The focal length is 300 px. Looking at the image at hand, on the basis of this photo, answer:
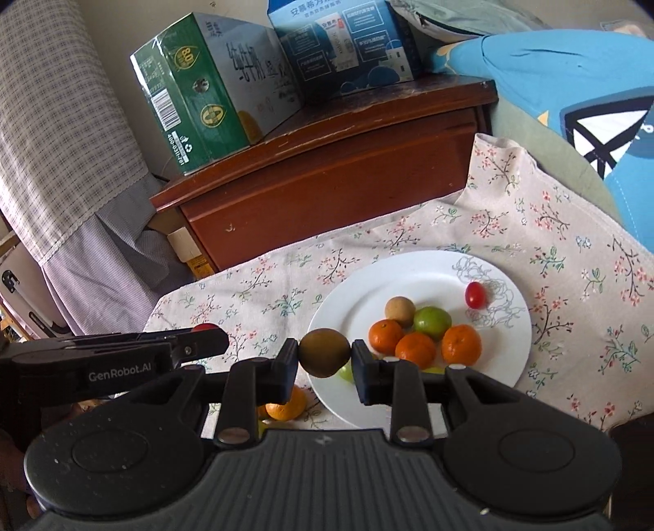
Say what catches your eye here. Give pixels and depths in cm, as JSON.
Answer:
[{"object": "tan fruit", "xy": [401, 311], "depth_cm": 25.9}, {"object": "green fruit", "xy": [432, 322], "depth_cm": 23.5}, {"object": "brown-green round fruit", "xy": [324, 352], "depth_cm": 13.4}]

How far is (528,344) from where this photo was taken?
0.195m

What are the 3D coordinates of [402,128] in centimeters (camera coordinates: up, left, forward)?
(18.0, -9.9, 33.4)

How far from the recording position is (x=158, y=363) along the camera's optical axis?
0.401 ft

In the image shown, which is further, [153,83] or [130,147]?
[130,147]

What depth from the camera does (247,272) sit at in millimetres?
444

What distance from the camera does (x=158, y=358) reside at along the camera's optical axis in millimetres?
123

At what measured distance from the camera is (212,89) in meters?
0.297

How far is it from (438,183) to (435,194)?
18 millimetres

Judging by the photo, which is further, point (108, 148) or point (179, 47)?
point (108, 148)

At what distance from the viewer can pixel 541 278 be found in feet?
0.812

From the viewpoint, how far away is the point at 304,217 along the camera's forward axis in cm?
42.0

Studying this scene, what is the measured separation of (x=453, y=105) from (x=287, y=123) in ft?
0.805

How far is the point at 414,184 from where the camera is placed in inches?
15.06

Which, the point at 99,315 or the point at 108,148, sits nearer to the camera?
the point at 108,148

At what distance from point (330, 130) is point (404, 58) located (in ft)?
0.857

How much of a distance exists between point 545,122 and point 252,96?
35.9cm

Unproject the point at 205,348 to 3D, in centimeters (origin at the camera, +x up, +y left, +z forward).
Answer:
(-4.3, 6.8, 16.5)
